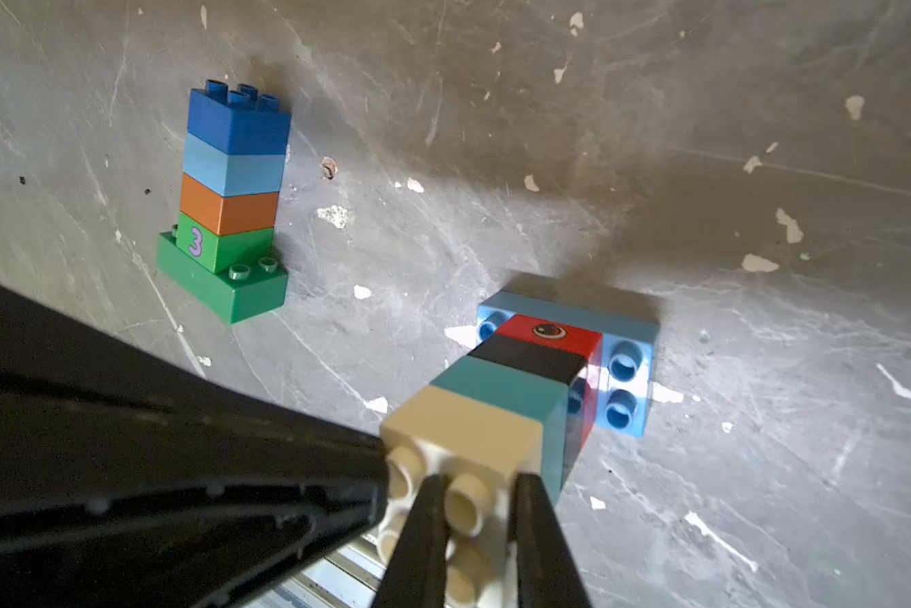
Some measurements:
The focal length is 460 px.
Prompt: whats the distance to the white brick seen at (x=463, y=441) from the gripper fingers
Tell me briefly.
Response: It's 16 millimeters.

